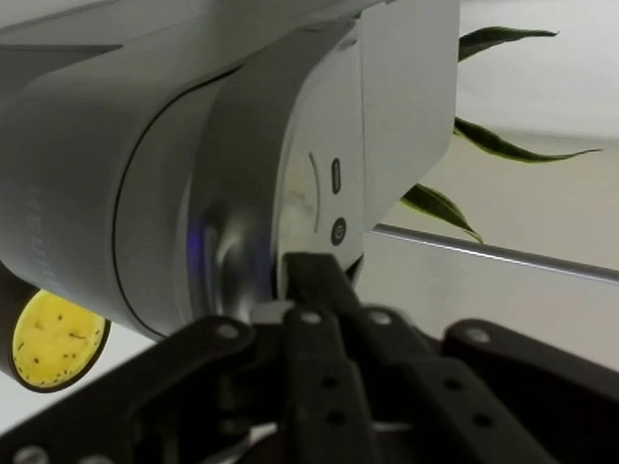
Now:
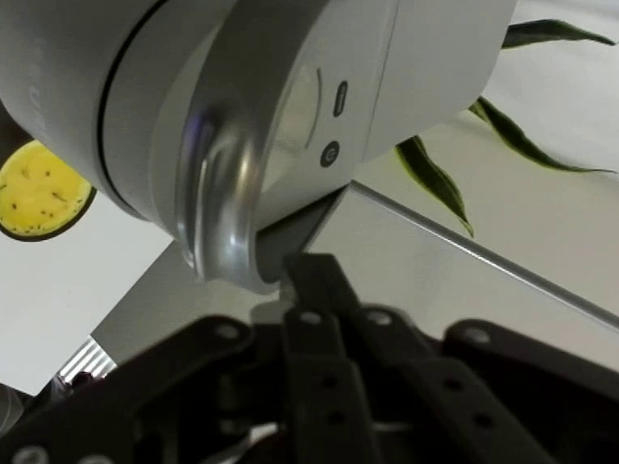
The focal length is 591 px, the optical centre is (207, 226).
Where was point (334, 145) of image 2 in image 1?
[340, 222]
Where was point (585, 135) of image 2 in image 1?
[548, 110]
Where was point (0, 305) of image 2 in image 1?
hidden
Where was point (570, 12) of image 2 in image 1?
[496, 6]
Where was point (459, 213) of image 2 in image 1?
[462, 224]
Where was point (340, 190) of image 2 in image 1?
[356, 263]
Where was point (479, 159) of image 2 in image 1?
[456, 159]
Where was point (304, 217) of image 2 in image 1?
hidden
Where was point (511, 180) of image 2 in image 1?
[492, 170]
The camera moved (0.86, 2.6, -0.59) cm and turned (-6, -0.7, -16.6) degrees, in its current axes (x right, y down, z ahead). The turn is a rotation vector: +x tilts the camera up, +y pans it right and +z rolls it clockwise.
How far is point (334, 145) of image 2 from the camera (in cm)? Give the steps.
Same point in image 1: (340, 222)
Lens distortion: small
Without the rotation = (340, 222) rotated by (6, 0.7, 16.6) degrees = (352, 200)
Disparity in y = 200 - 145 = 55 px
Pixels from centre = 200 - 226 = -26 px
Depth = (focal length * move down - pixels from centre * move ahead) / disparity = (591 * 2.6 - (-26) * (-0.59)) / 55 = (1536.6 - 15.34) / 55 = 1521.26 / 55 = 27.7 cm
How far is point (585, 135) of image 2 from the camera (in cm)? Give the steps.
Same point in image 1: (548, 110)
Lens distortion: small
Without the rotation = (548, 110) rotated by (6, 0.7, 16.6) degrees = (592, 151)
Disparity in y = 151 - 135 = 16 px
Pixels from centre = 151 - 226 = -75 px
Depth = (focal length * move down - pixels from centre * move ahead) / disparity = (591 * 2.6 - (-75) * (-0.59)) / 16 = (1536.6 - 44.25) / 16 = 1492.35 / 16 = 93.3 cm
